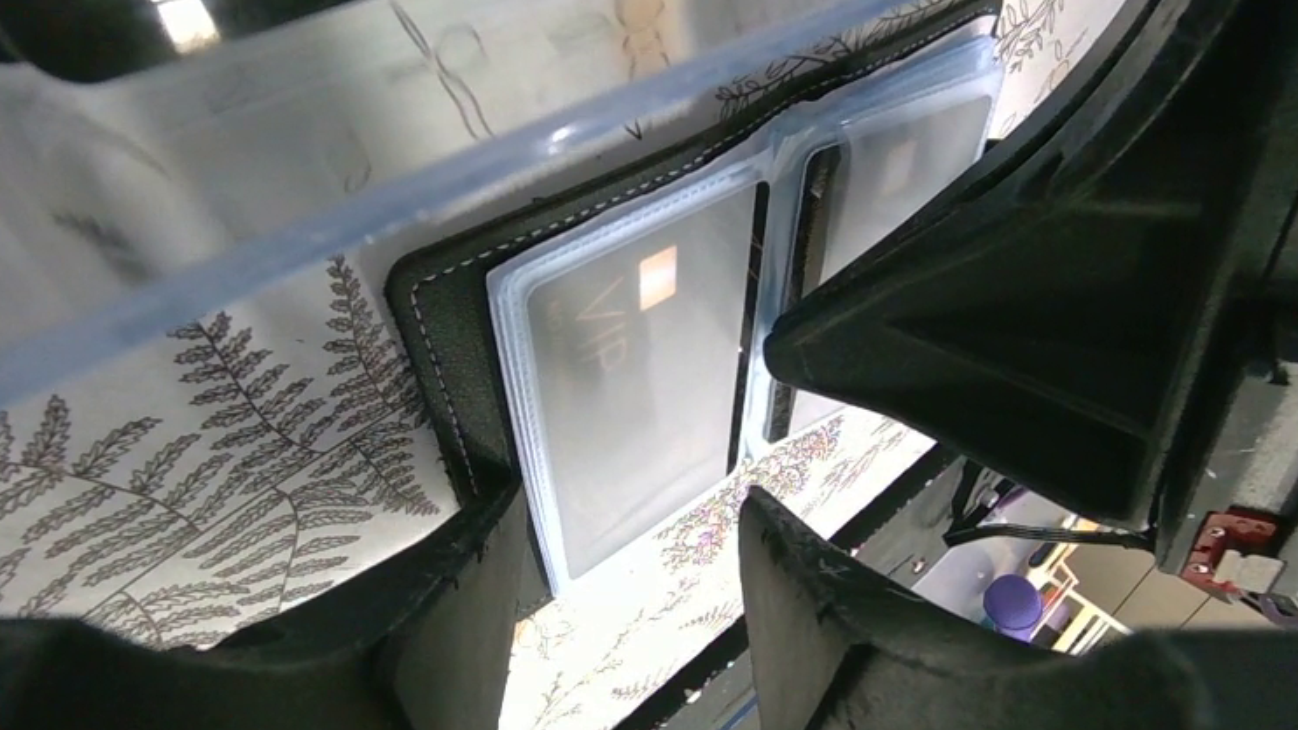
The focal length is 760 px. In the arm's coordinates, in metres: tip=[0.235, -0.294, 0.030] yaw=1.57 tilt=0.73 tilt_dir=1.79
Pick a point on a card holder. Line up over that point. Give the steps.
Card holder: at (581, 312)
Going straight down, the gripper lands at: (586, 463)
Gap right in the image ≈ 0.001 m
Gap up in the image ≈ 0.038 m
Image right, in the arm's axes = (cos(yaw), sin(yaw)) = (cos(1.57), sin(1.57)) = (0.001, 1.000)
Image up, in the arm's axes = (-sin(yaw), cos(yaw)) = (-1.000, 0.001)
Move = gap right × image right + gap up × image up = 0.001 × (0.001, 1.000) + 0.038 × (-1.000, 0.001) = (-0.038, 0.001) m
Target = tip + move = (0.235, -0.294) + (-0.038, 0.001) = (0.197, -0.293) m
Distance to move = √((-0.038)² + 0.001²) = 0.038 m
Lined up already (within 0.02 m)? 0.038 ≥ 0.02, so no
